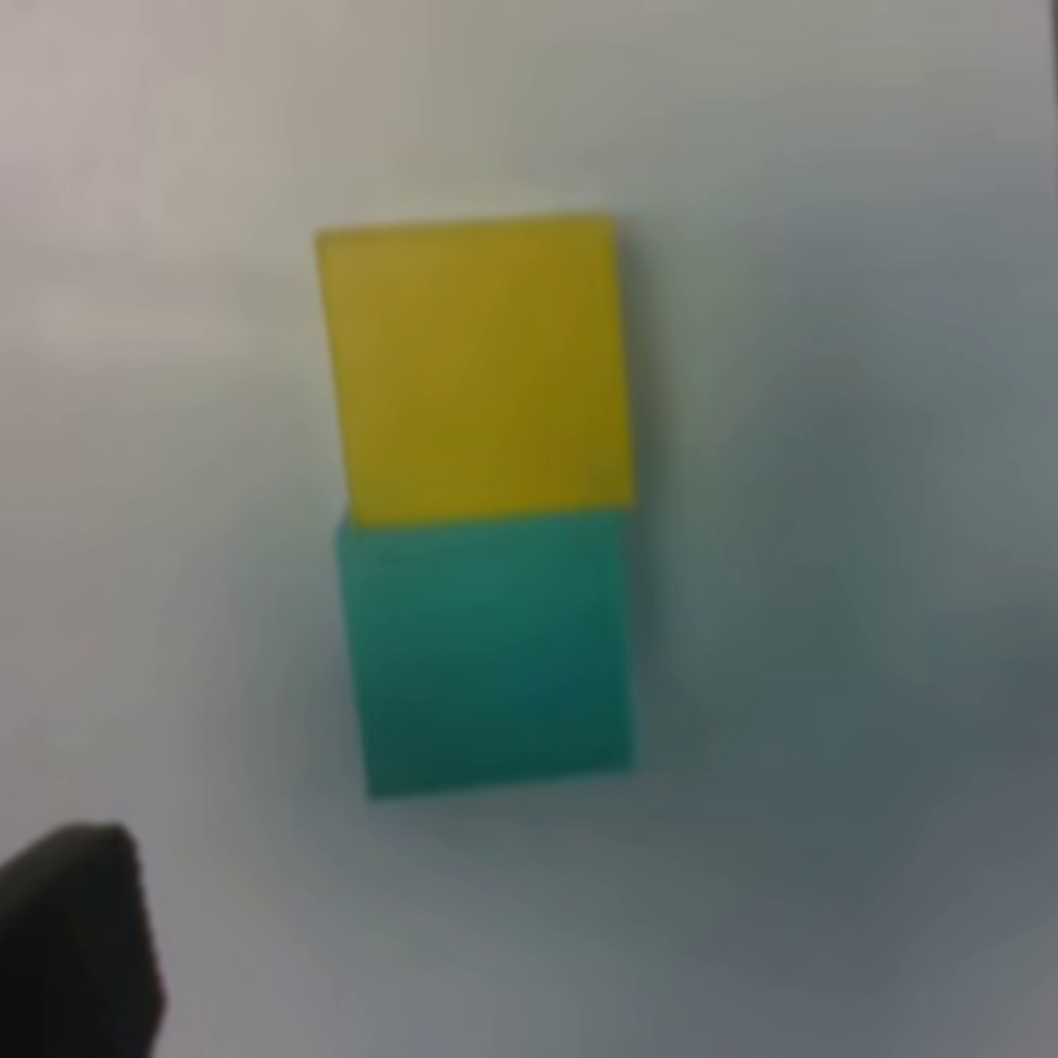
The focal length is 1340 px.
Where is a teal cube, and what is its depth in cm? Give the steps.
Pixel: (490, 627)
Edges: (353, 659), (626, 647)
Size in pixels = sqrt((626 - 353)**2 + (659 - 647)**2) = 273 px
Physical size ~ 4.1 cm
Depth = focal length * physical size / size in pixels = 1340 * 4.1 / 273 = 20.1 cm
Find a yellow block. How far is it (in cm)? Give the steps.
Pixel: (474, 331)
Edges: (465, 226), (488, 516)
Size in pixels = sqrt((488 - 465)**2 + (516 - 226)**2) = 291 px
Physical size ~ 4.1 cm
Depth = focal length * physical size / size in pixels = 1340 * 4.1 / 291 = 18.9 cm
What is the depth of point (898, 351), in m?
0.234
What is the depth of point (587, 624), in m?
0.203
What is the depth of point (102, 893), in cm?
11.0
